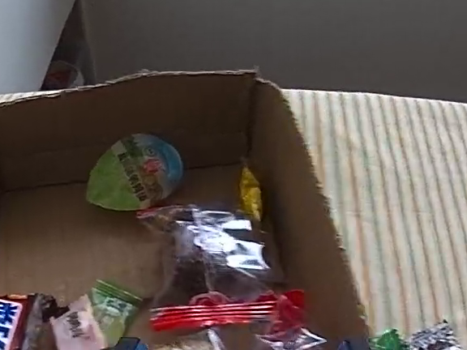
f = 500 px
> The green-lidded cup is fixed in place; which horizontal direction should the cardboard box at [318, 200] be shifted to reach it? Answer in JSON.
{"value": "left"}
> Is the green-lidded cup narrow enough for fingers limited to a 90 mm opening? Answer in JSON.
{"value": true}
